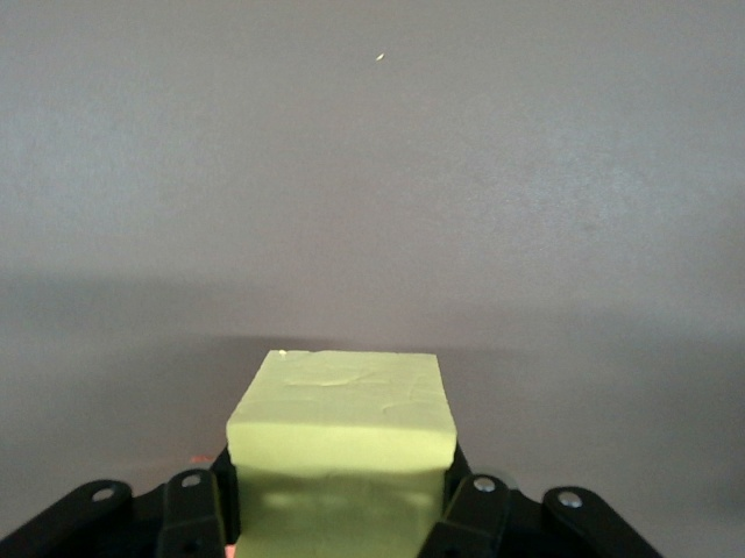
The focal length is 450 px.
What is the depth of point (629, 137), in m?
0.266
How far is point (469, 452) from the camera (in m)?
0.279
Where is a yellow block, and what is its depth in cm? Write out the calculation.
Position in the image: (342, 436)
Opposite edges: (231, 454), (453, 454)
Size in pixels = 453 - 231 = 222 px
True size ~ 6.1 cm
Distance = focal length * true size / size in pixels = 450 * 6.1 / 222 = 12.4 cm
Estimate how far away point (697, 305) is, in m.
0.279
